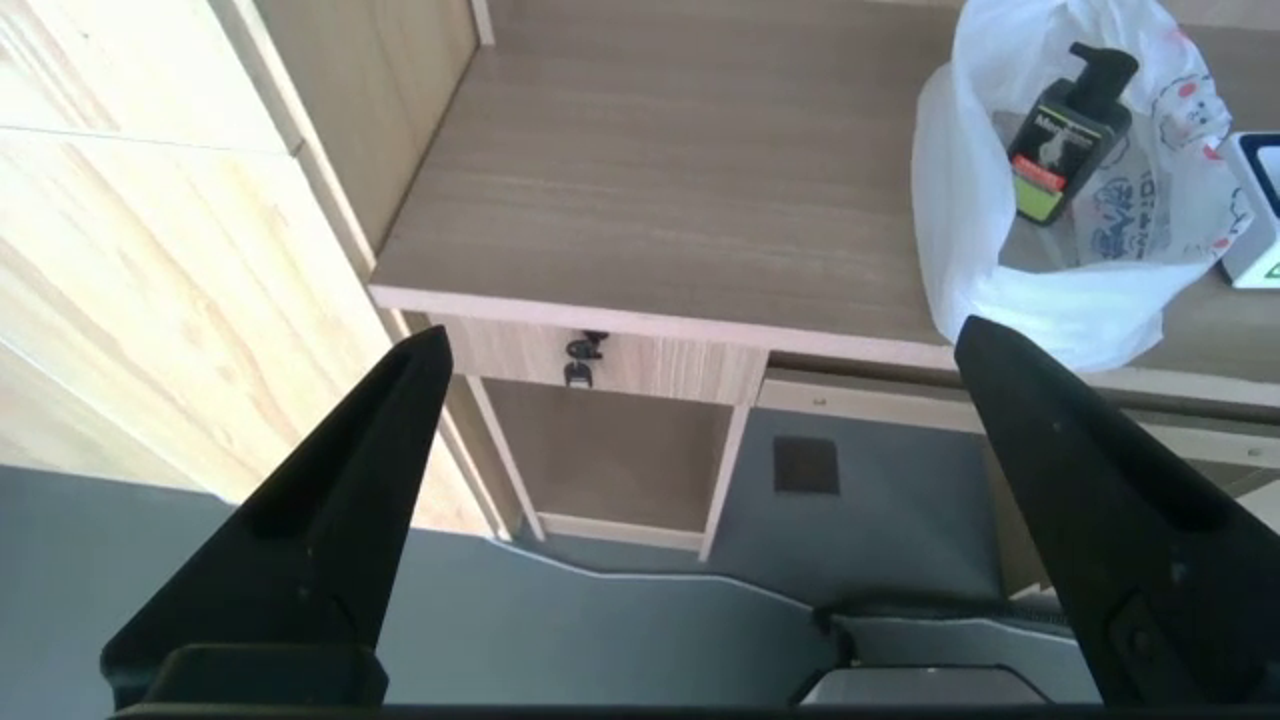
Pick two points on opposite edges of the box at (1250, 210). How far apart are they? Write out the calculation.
Actual size ≈ 12.1 cm
Endpoints: (1250, 133), (1250, 287)
Apparent size = 287 − 133 = 154 px
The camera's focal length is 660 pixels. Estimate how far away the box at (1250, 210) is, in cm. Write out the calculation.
Distance = focal length × actual size / apparent size = 660 × 12.1 / 154 = 51.9 cm
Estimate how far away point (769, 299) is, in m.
0.501
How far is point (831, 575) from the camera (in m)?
1.097
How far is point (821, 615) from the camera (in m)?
1.062
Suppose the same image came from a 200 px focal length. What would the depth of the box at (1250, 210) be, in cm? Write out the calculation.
Distance = focal length × actual size / apparent size = 200 × 12.1 / 154 = 15.7 cm
